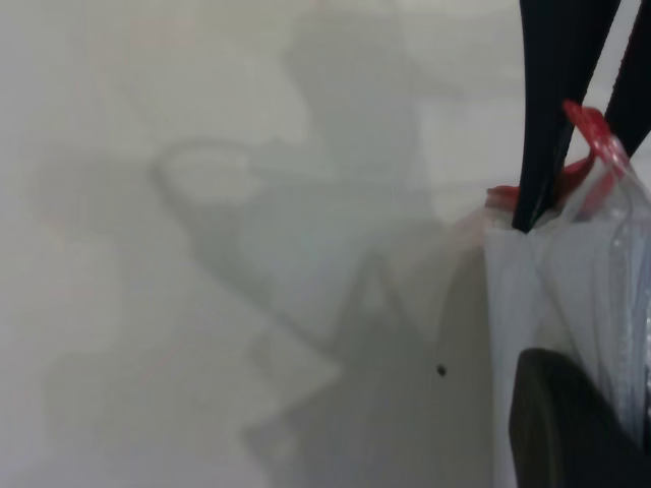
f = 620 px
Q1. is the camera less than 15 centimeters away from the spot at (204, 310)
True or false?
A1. false

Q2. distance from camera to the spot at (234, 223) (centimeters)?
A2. 26.6

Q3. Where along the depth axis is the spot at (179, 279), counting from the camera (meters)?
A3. 0.249

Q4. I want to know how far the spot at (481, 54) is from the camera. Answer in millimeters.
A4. 345

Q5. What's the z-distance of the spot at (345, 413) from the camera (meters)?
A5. 0.240

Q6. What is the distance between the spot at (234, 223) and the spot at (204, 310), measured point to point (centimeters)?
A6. 4.1

